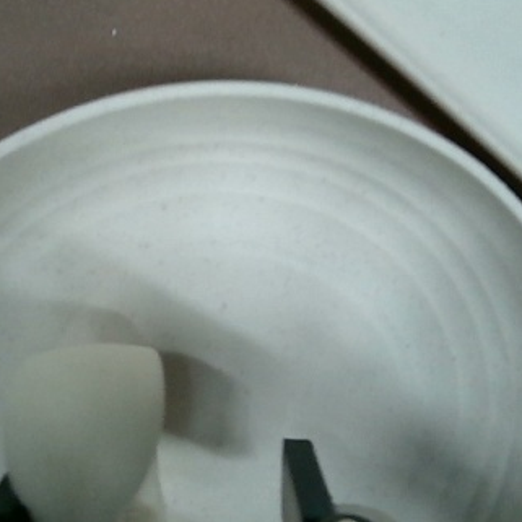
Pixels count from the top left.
Checking alignment with the plate at pixel x=339, y=285: does the arm go left or right?
A) left B) right
B
Check the wrist cam and decide if the hand goes up or down to aim at the plate at pixel x=339, y=285.
A) up B) down
A
